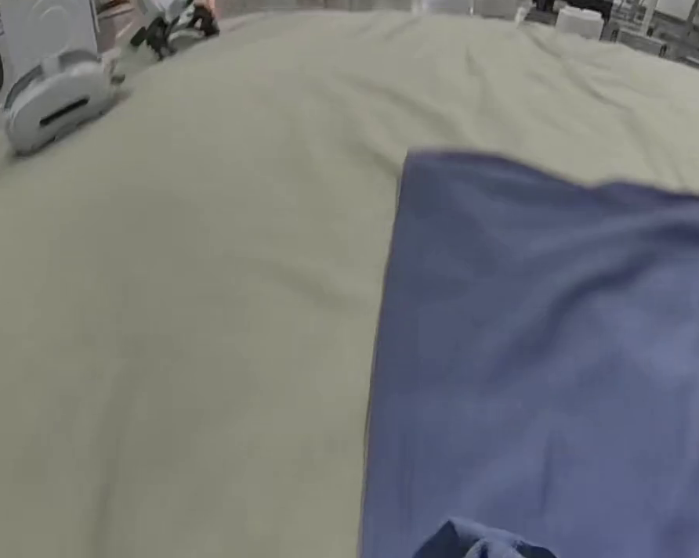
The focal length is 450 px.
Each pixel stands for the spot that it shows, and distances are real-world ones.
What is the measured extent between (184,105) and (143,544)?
1.659 ft

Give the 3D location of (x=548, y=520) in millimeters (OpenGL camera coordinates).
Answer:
(81, -104, -157)

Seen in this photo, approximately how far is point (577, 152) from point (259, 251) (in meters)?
0.31

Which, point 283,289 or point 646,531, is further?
point 283,289

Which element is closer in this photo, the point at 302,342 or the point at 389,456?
the point at 389,456

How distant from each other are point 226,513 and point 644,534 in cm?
19.3

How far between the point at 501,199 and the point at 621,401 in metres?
0.18

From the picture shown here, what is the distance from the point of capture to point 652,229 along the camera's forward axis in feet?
0.93

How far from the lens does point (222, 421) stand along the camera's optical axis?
0.715 ft

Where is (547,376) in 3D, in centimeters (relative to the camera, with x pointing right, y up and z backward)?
(10.2, -5.0, -21.1)

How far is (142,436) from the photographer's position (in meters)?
0.22

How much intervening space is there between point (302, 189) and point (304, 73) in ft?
0.96

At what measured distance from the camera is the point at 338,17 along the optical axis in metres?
0.83

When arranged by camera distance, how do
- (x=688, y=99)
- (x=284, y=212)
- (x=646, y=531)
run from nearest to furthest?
(x=646, y=531), (x=284, y=212), (x=688, y=99)

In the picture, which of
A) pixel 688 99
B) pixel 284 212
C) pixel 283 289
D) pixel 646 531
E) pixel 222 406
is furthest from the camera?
pixel 688 99

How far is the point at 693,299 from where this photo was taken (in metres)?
0.23

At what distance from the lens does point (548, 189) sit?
32.4 centimetres

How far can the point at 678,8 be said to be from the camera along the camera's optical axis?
3.25m

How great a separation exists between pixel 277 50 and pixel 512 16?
3363 mm

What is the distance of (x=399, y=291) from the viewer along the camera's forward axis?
0.866 ft

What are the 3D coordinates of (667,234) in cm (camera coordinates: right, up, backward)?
(23.6, 4.4, -27.8)

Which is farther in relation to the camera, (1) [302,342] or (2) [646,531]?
(1) [302,342]

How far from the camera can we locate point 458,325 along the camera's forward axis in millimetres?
241
